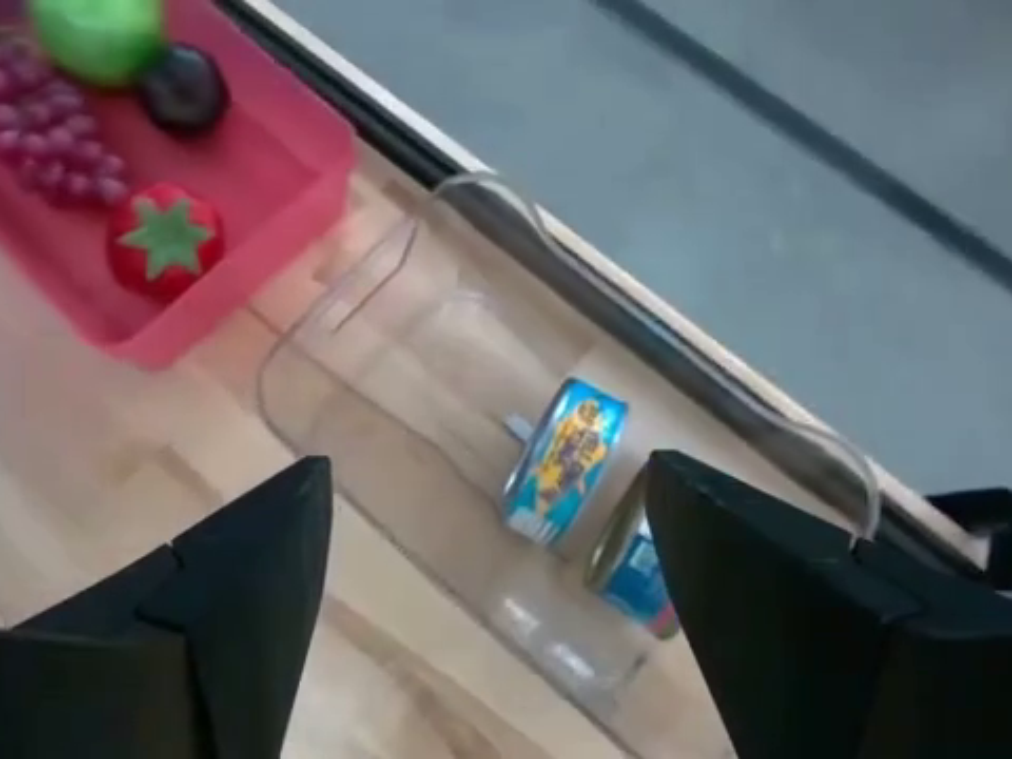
What is the longest measurement of the small can @ (572, 441)? Report lengths in millimeters. Roughly is fine.
Approximately 79 mm
Does the small can @ (572, 441) have a width larger than 70 mm? (Y/N)
N
Not the pixel distance, the real one: how far is the small can @ (572, 441) from the tray @ (270, 165)? Report lengths in millimeters. Roughly is fine.
Approximately 272 mm
Ranking the small can @ (572, 441) and the tray @ (270, 165) by distance from the camera, which comes out farther?
The tray
